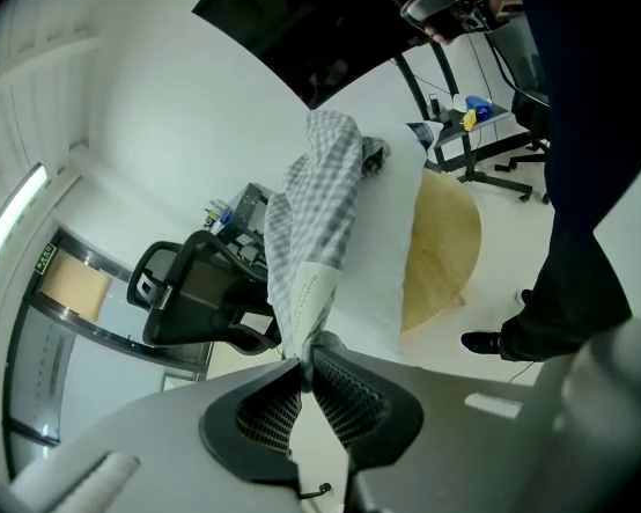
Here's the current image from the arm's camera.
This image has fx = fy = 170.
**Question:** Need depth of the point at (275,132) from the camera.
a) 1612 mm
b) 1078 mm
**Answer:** b) 1078 mm

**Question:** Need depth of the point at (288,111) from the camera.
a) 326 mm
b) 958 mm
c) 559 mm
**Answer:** b) 958 mm

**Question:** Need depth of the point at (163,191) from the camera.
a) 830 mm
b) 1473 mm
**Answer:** b) 1473 mm

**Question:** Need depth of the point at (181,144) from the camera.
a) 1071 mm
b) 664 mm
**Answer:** a) 1071 mm

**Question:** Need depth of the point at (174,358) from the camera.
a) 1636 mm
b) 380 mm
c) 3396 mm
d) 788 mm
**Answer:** a) 1636 mm

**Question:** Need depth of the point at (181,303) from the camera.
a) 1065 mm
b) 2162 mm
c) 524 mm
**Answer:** c) 524 mm

